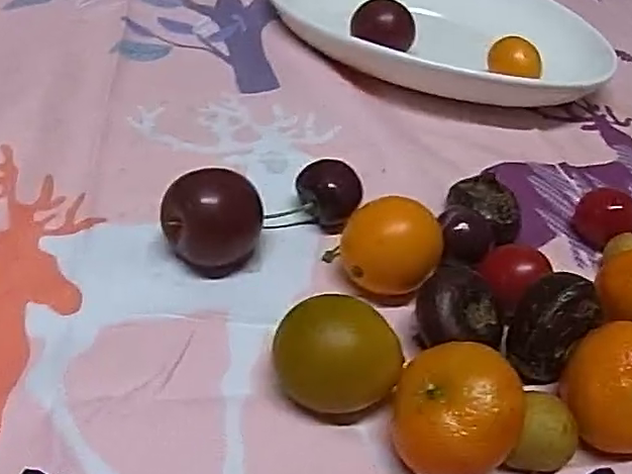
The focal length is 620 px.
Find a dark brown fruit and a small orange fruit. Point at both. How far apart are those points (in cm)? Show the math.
Dark brown fruit: pixel (209, 207), depth ~ 22.4 cm
Small orange fruit: pixel (461, 399), depth ~ 17.2 cm
Gap in the image plane ~ 10.2 cm
Depth gap = 22.4 - 17.2 = 5.2 cm
Distance = sqrt(gap in the image plane**2 + depth gap**2) = sqrt(10.2**2 + 5.2**2) = 11.4 cm
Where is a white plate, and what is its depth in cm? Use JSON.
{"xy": [461, 7], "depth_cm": 46.6}
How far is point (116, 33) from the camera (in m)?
0.37
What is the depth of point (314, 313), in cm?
19.1
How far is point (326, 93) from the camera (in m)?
0.34
